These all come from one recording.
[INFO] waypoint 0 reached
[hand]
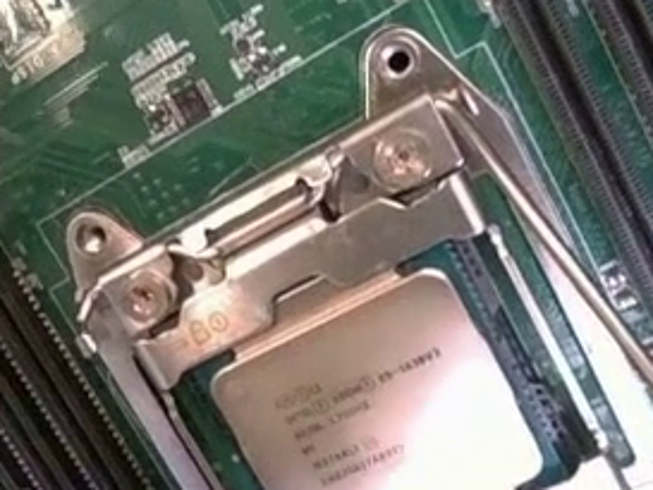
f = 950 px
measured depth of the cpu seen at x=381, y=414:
15.1 centimeters
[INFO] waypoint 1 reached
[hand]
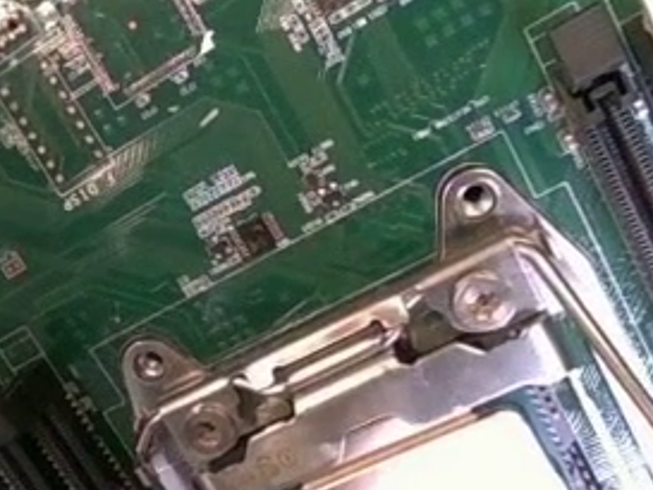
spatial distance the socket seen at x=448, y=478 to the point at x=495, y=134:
5.1 centimeters
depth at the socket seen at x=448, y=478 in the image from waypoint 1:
14.5 centimeters
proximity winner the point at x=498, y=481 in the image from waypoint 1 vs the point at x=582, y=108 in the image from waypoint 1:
The point at x=582, y=108 in the image from waypoint 1
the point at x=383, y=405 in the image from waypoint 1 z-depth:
14.3 centimeters
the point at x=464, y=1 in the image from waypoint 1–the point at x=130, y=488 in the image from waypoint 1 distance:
9.3 centimeters
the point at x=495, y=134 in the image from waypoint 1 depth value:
14.0 centimeters
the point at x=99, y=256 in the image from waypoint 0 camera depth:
15.7 centimeters
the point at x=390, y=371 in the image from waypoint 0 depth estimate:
15.0 centimeters
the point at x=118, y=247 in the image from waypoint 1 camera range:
14.7 centimeters
